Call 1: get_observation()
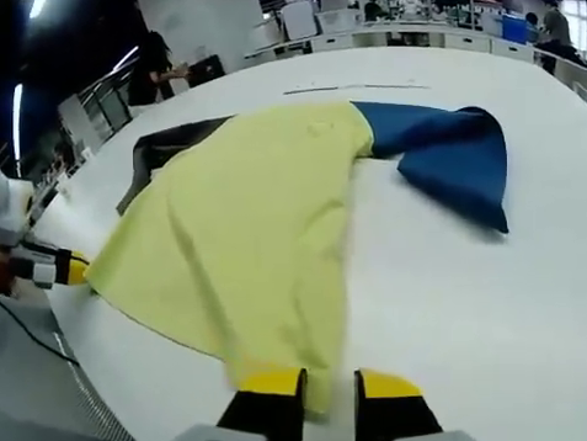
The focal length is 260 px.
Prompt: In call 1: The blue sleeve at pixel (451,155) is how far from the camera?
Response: 8.2 inches

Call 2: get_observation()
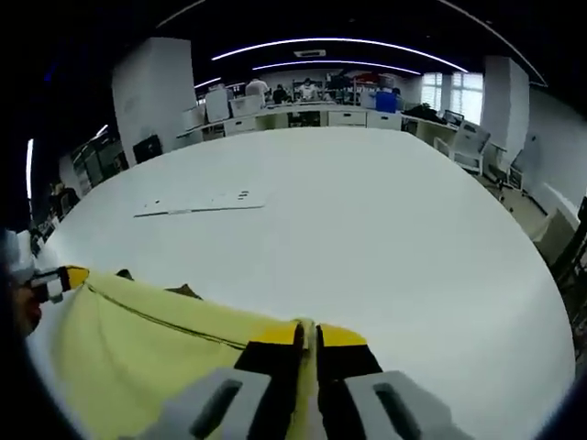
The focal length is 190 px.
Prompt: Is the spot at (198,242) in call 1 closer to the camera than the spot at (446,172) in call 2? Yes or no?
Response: yes

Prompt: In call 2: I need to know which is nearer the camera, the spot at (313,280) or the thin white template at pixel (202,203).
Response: the spot at (313,280)

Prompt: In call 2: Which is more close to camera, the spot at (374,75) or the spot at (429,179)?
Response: the spot at (429,179)

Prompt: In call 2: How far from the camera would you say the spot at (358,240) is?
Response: 7.5 inches

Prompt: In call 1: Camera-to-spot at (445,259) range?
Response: 5.7 inches

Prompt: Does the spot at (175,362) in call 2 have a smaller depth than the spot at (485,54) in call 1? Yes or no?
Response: yes

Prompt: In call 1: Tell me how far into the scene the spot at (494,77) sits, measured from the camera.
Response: 15.5 inches

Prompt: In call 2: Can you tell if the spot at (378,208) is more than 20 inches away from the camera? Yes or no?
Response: no

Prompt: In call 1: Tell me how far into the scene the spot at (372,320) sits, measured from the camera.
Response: 5.2 inches

